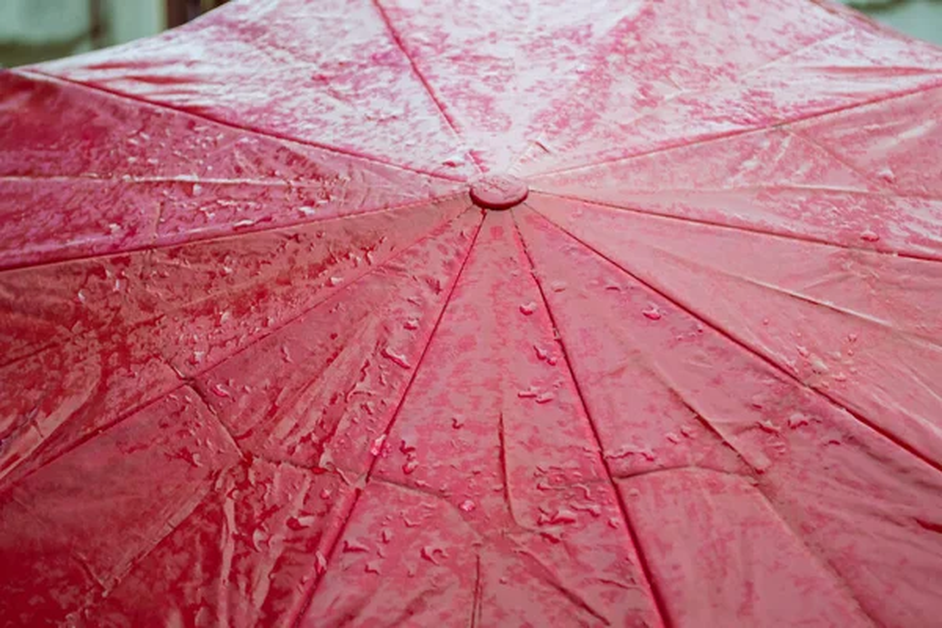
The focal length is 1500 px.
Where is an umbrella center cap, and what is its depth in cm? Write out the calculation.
Pixel: (498, 192)
Endpoints: (471, 193), (528, 190)
Apparent span = sqrt((528 - 471)**2 + (193 - 190)**2) = 57 px
True span ~ 3.5 cm
Depth = focal length * true span / apparent span = 1500 * 3.5 / 57 = 92.1 cm
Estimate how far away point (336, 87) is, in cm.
105.1
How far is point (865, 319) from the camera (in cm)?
89.9
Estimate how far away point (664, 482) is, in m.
0.834
